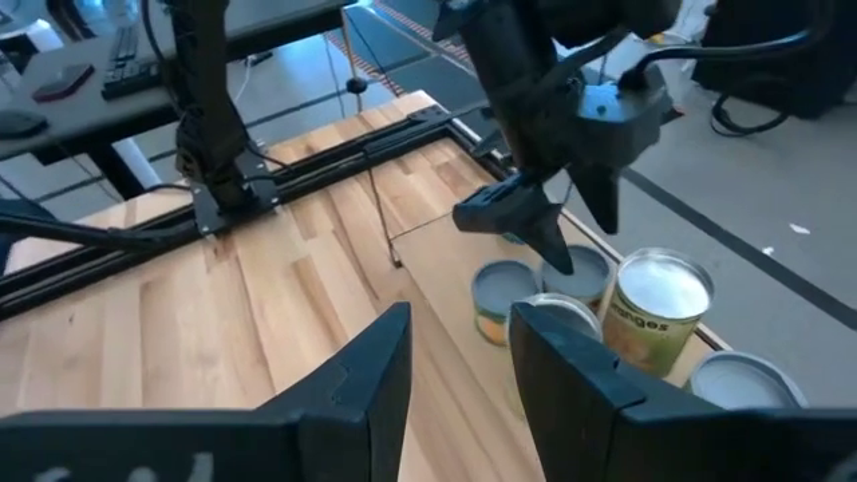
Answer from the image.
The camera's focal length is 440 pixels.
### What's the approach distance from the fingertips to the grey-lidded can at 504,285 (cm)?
27.3 cm.

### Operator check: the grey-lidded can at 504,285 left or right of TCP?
Right.

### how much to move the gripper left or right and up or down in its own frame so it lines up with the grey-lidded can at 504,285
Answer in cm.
Right by 6.1 cm and down by 12.5 cm.

